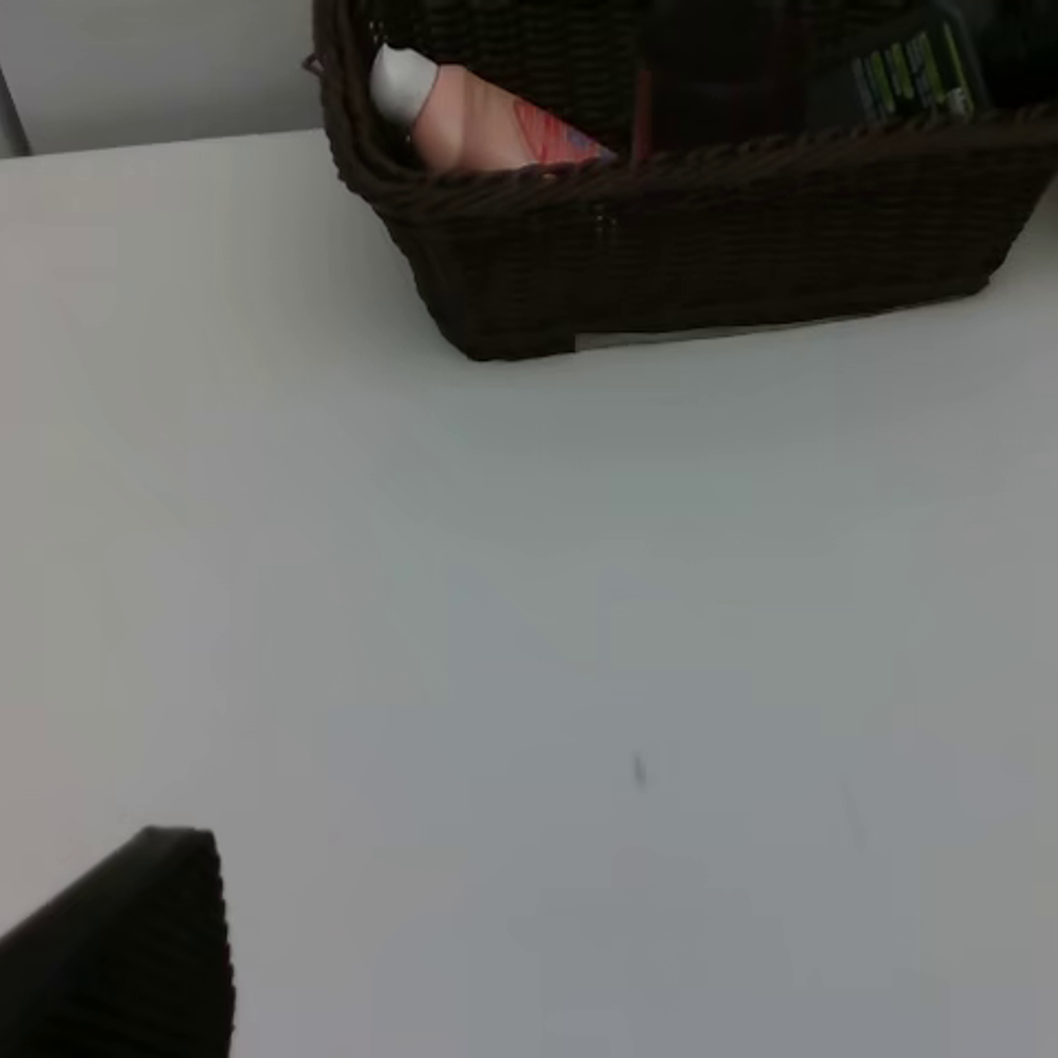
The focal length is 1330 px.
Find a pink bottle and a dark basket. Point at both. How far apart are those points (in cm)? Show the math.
Pink bottle: at (466, 122), depth ≈ 52.3 cm
Dark basket: at (858, 221), depth ≈ 50.9 cm
Difference in the image plane ≈ 15.6 cm
Depth difference = 52.3 - 50.9 = 1.4 cm
Distance = √(difference in the image plane² + depth difference²) = √(15.6² + 1.4²) = 15.7 cm
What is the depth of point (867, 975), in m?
0.383
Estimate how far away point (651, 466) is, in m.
0.509
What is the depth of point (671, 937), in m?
0.388
